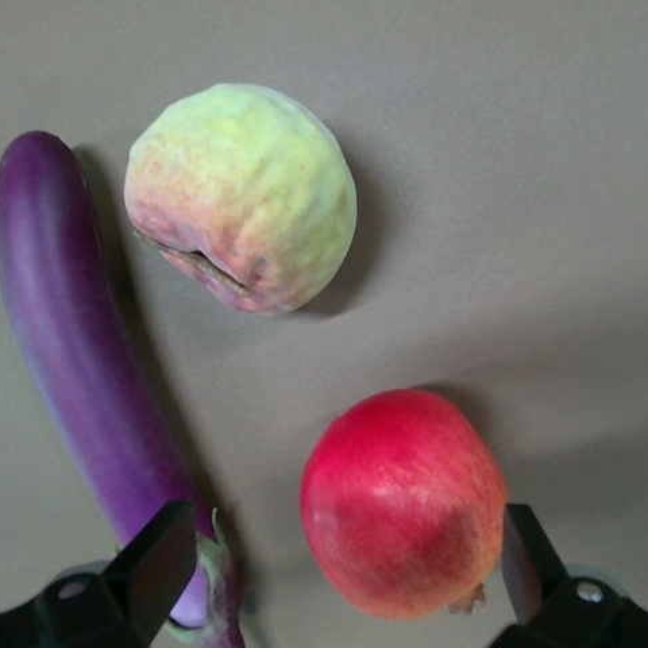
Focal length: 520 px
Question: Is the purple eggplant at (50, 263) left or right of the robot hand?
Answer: left

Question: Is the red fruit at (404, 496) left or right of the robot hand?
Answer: right

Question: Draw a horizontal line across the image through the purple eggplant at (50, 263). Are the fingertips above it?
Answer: no

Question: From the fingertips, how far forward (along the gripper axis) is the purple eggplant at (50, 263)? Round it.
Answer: 5 cm

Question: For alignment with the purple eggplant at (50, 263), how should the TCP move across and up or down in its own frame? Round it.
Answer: 12 cm left and 8 cm up

